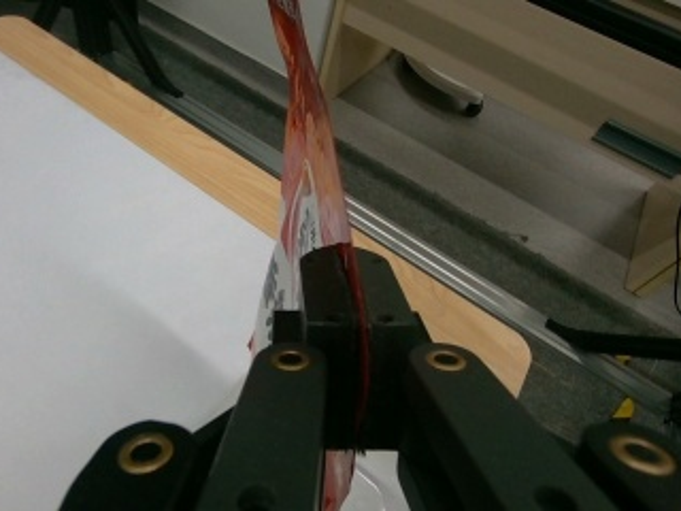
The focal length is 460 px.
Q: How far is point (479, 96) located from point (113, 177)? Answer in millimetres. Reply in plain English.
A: The 3D distance between point (479, 96) and point (113, 177) comes to 1586 mm.
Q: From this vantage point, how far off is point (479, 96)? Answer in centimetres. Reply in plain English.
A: Point (479, 96) sits 175.5 cm from the camera.
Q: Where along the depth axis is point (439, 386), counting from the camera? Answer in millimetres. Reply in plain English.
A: From where the picture was taken, point (439, 386) is about 66 mm away.
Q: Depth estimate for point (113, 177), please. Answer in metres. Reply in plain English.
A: Point (113, 177) appears at a camera distance of 0.448 m.
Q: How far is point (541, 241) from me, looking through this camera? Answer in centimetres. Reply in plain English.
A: Point (541, 241) appears at a camera distance of 148.0 cm.
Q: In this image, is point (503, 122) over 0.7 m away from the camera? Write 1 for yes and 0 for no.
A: 1
